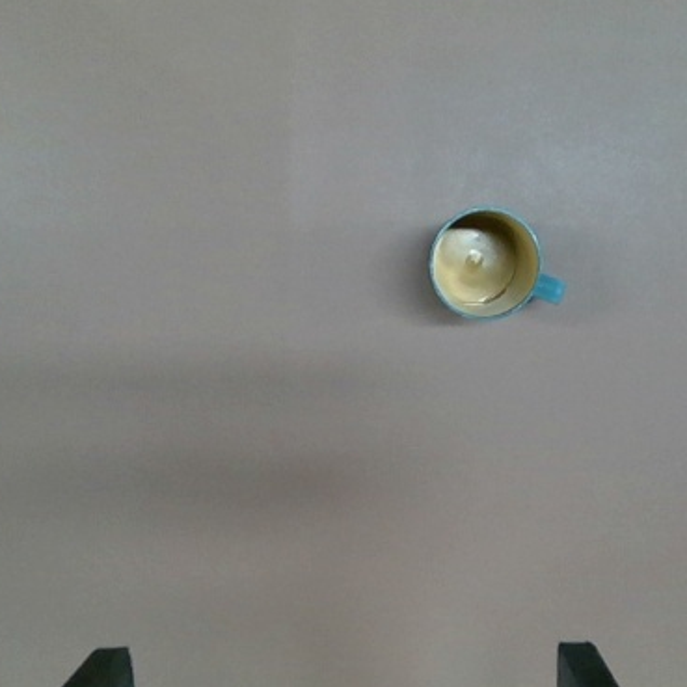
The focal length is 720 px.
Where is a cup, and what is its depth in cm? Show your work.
Position in the image: (486, 254)
Opposite edges: (430, 277), (540, 249)
Span in the image = sqrt((540 - 430)^2 + (277 - 249)^2) = 114 px
True span: about 9.6 cm
Depth = focal length * true span / span in the image = 720 * 9.6 / 114 = 60.6 cm
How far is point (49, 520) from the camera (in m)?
0.68
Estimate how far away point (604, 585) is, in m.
0.68
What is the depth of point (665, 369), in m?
0.63
